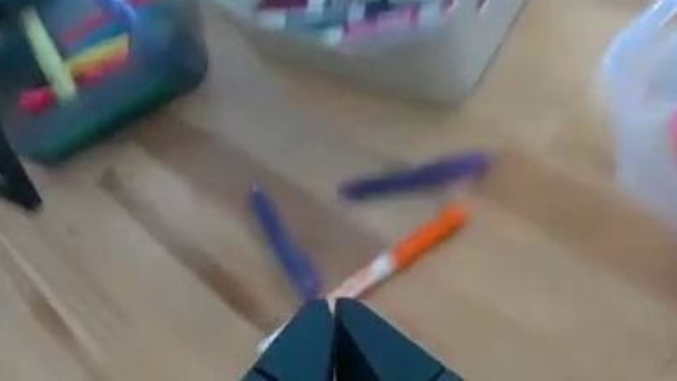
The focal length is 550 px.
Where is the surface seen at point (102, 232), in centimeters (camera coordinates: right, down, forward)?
(-17.6, 3.1, 39.2)

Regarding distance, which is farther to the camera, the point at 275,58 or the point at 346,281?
the point at 275,58

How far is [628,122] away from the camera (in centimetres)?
29.6

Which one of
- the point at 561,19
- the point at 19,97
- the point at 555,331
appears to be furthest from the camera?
the point at 19,97

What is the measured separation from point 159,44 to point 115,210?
0.12m

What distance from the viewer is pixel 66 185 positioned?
42.7 centimetres

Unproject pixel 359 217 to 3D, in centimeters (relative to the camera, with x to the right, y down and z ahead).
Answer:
(1.2, 1.6, 32.6)

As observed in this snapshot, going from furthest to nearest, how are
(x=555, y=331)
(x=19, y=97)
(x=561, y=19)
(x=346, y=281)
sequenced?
(x=19, y=97) → (x=561, y=19) → (x=346, y=281) → (x=555, y=331)

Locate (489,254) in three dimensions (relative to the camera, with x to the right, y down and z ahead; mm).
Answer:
(77, 34, 292)

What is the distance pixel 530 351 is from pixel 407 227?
0.296ft

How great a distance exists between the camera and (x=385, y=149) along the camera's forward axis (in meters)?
0.34

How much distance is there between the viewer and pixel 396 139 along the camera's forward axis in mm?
339

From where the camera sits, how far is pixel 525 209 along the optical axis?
29.6 cm

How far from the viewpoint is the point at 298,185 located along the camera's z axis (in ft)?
1.15

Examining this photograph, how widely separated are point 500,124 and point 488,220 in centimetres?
5.8

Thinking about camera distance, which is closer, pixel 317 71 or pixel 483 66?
pixel 483 66

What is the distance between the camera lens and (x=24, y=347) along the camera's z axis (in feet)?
1.23

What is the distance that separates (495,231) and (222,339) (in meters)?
0.17

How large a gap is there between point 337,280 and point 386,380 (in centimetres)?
24.5

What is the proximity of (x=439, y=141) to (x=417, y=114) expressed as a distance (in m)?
0.02

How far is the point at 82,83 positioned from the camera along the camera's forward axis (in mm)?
423

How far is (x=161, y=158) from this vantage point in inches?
15.83

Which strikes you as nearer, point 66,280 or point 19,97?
point 66,280
